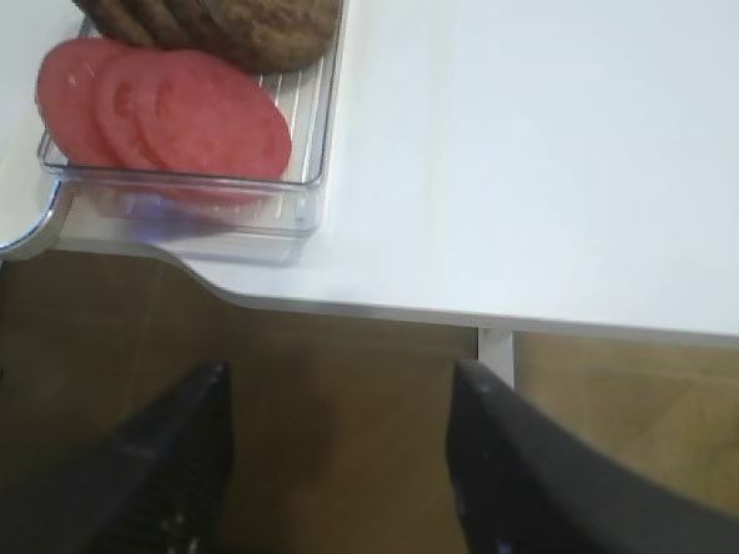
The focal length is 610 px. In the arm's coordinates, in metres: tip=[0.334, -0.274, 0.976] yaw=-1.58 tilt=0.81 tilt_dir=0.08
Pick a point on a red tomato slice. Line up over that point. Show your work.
Red tomato slice: pixel (71, 65)
Spot straight below the gripper: (386, 544)
Offset right in the image ≈ -0.134 m
Offset up in the image ≈ 0.181 m
Image right, in the arm's axes = (cos(yaw), sin(yaw)) = (cos(-1.58), sin(-1.58)) = (-0.009, -1.000)
Image up, in the arm's axes = (-sin(yaw), cos(yaw)) = (1.000, -0.009)
Move = offset right · image right + offset up · image up = -0.134 · (-0.009, -1.000) + 0.181 · (1.000, -0.009) = (0.182, 0.132) m
Target = tip + move = (0.334, -0.274) + (0.182, 0.132) = (0.516, -0.142) m
Length of the move = √(0.182² + 0.132²) = 0.225 m
Already lined up (within 0.02 m)? 0.225 ≥ 0.02, so no
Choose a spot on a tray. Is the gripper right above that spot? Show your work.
Tray: pixel (280, 208)
Spot straight below the gripper: (386, 544)
Offset right in the image ≈ -0.044 m
Offset up in the image ≈ 0.140 m
Image right, in the arm's axes = (cos(yaw), sin(yaw)) = (cos(-1.58), sin(-1.58)) = (-0.009, -1.000)
Image up, in the arm's axes = (-sin(yaw), cos(yaw)) = (1.000, -0.009)
Move = offset right · image right + offset up · image up = -0.044 · (-0.009, -1.000) + 0.140 · (1.000, -0.009) = (0.140, 0.043) m
Target = tip + move = (0.334, -0.274) + (0.140, 0.043) = (0.474, -0.231) m
Length of the move = √(0.140² + 0.043²) = 0.146 m
Lined up (within 0.02 m)? 0.146 ≥ 0.02, so no
